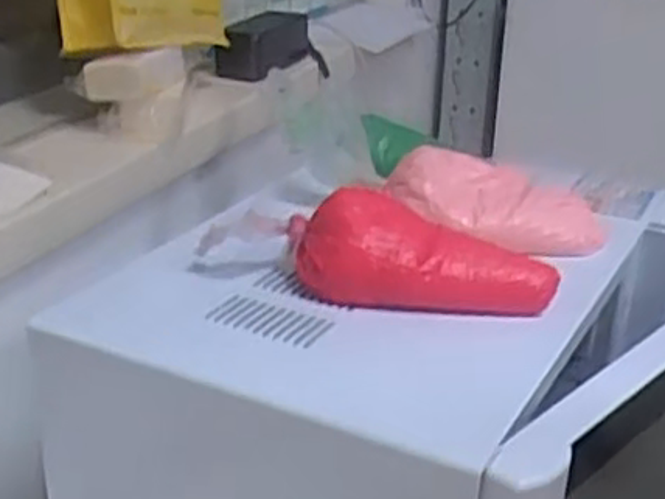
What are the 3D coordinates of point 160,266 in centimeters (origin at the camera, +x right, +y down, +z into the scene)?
(-12.0, 1.2, 68.1)

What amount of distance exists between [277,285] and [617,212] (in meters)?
0.306

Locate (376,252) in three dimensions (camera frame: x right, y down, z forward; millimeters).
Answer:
(28, 2, 604)

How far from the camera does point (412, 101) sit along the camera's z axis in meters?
1.352

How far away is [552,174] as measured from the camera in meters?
1.404

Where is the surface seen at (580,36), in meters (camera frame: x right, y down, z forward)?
(0.336, -0.288, 1.326)

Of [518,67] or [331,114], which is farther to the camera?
[518,67]

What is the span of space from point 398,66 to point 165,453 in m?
0.816

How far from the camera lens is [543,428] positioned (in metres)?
0.509

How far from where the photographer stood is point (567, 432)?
19.90 inches

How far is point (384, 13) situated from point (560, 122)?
28.9 cm

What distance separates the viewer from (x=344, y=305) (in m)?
0.621

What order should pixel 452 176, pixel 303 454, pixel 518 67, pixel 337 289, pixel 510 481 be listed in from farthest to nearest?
1. pixel 518 67
2. pixel 452 176
3. pixel 337 289
4. pixel 303 454
5. pixel 510 481

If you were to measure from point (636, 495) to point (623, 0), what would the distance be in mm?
826

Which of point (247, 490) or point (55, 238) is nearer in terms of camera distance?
point (247, 490)

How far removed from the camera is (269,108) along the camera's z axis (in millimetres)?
925

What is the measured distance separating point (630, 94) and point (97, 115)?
0.796 m

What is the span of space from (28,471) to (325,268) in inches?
11.19

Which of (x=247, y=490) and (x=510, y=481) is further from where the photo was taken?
(x=247, y=490)

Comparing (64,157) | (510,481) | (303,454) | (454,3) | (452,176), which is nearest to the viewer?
(510,481)

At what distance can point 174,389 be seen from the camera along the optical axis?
1.809 feet

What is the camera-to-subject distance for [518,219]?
707mm

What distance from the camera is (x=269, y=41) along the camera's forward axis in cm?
105.1
